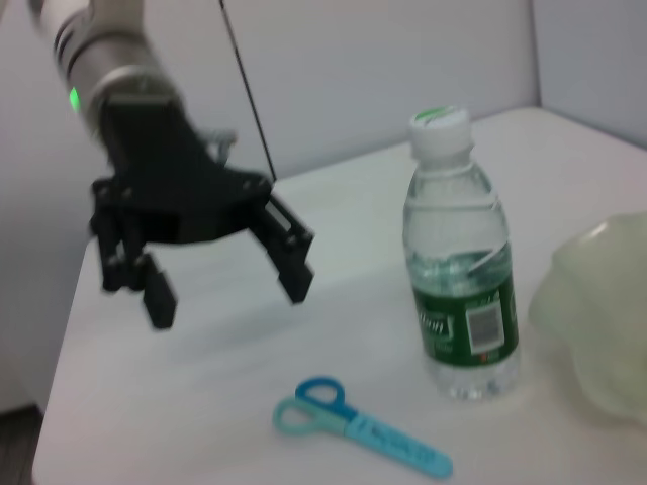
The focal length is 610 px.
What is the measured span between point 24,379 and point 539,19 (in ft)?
2.60

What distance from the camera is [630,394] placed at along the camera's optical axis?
351 millimetres

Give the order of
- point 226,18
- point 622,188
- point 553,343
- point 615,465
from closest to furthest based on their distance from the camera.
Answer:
point 615,465 < point 553,343 < point 622,188 < point 226,18

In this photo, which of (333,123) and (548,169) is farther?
(333,123)

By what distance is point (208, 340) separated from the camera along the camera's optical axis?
498 mm

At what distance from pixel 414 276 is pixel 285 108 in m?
0.46

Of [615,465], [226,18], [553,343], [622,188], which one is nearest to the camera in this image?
[615,465]

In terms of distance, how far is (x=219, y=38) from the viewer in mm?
699

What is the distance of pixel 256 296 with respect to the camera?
542 millimetres

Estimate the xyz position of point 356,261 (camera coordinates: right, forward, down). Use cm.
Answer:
(2.4, 56.0, 1.6)

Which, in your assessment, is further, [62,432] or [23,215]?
[23,215]

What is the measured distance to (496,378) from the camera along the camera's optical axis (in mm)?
370

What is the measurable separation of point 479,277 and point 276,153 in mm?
490

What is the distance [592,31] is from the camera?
662 mm

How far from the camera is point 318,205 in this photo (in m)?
0.69

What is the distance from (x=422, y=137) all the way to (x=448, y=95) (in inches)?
20.20

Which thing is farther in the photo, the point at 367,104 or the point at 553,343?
the point at 367,104

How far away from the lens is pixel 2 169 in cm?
68.7

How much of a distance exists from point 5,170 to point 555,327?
61.0 centimetres

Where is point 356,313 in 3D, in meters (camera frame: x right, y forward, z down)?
(0.021, 0.487, 0.056)

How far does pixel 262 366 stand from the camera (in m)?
0.45

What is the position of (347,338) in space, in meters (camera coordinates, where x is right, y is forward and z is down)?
(0.013, 0.460, 0.071)

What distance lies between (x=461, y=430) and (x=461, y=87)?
0.54 metres
